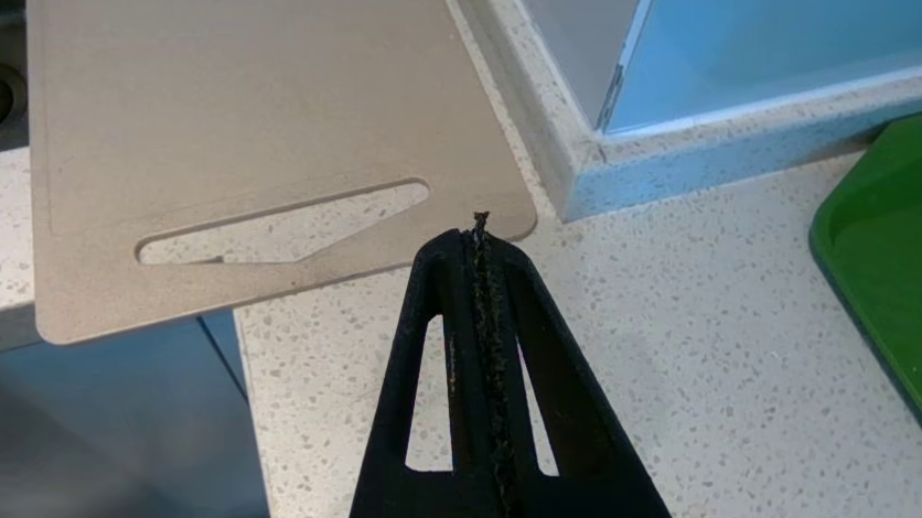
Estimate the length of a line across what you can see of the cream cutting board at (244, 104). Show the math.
True span ≈ 25.3 cm
Endpoints: (30, 113), (485, 95)
Apparent span = √((485 − 30)² + (113 − 95)²) = 455 px
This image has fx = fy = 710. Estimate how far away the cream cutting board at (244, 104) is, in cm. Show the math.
Distance = focal length × true span / apparent span = 710 × 25.3 / 455 = 39.5 cm
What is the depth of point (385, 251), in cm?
34.6
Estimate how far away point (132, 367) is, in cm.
40.5
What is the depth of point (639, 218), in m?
0.350
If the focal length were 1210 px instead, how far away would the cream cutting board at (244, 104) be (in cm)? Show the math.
Distance = focal length × true span / apparent span = 1210 × 25.3 / 455 = 67.3 cm
